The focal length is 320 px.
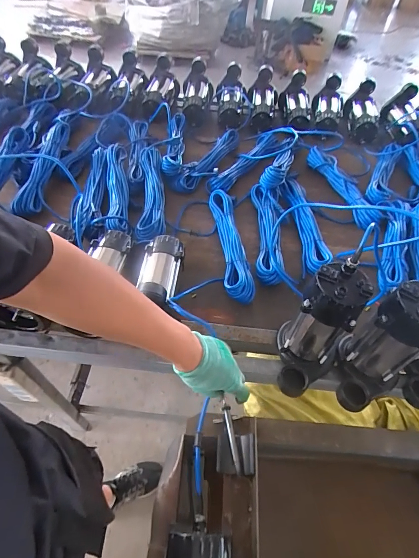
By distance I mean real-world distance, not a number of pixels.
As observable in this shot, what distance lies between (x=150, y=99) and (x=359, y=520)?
1.34 m

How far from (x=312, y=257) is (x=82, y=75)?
1.13 meters

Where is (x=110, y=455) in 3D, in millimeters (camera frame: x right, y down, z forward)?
(-373, 668, 1208)

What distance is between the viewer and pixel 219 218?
0.87 meters

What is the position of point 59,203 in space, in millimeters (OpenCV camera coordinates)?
(-407, -205, 871)

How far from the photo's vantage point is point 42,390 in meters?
0.85

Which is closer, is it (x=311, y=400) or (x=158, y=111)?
(x=158, y=111)

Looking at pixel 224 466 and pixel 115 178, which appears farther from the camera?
pixel 115 178

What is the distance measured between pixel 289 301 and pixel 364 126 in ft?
2.50

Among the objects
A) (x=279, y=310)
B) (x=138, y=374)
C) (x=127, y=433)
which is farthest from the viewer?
(x=138, y=374)

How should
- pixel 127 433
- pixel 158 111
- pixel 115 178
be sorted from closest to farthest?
pixel 115 178, pixel 158 111, pixel 127 433

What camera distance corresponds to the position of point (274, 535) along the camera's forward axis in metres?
0.66

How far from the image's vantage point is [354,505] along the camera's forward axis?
2.243 feet

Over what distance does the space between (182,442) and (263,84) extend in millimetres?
1209

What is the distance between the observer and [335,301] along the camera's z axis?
1.558ft

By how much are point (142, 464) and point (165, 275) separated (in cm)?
82.9

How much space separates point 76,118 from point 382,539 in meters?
1.38

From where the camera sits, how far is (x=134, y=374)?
1393mm

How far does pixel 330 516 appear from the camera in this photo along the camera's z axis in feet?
2.24

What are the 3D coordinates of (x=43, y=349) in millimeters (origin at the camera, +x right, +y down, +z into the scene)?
(-330, 141, 638)

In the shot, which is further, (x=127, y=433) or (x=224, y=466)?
(x=127, y=433)

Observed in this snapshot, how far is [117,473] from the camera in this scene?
1.17 metres

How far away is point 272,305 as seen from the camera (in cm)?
70.7
